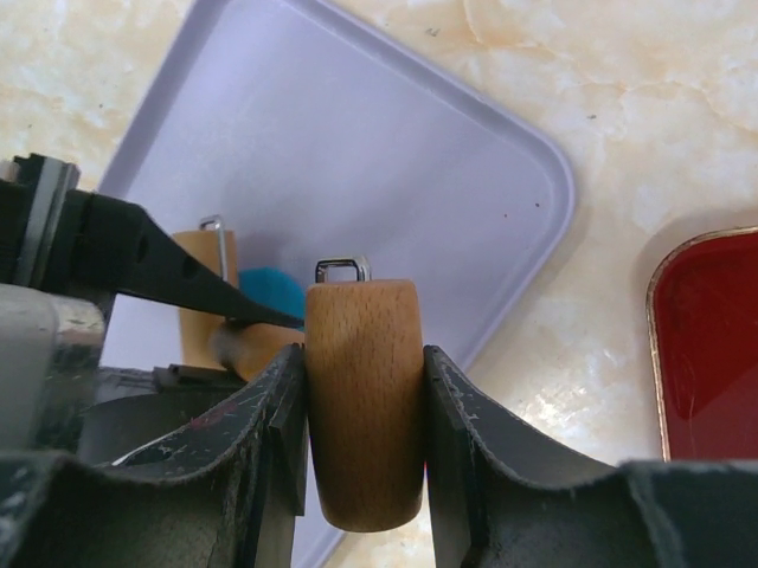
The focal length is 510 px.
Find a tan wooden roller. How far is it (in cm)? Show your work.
Position in the image: (363, 314)
Edges: (362, 282), (369, 532)
Apparent size = √((369 − 362)² + (532 − 282)²) = 250 px
Physical size ≈ 6.2 cm
Depth = focal length × physical size ÷ apparent size = 510 × 6.2 ÷ 250 = 12.6 cm
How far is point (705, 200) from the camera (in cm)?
22.7
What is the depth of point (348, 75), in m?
0.259
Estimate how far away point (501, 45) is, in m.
0.243
